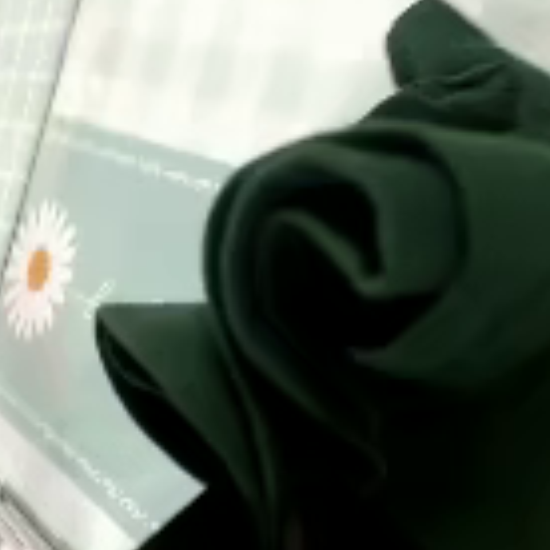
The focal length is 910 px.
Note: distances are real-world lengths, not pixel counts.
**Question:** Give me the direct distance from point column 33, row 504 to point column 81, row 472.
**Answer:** around 8 centimetres

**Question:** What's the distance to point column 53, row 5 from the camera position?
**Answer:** around 89 centimetres

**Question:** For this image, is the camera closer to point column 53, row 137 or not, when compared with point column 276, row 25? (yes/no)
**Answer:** no

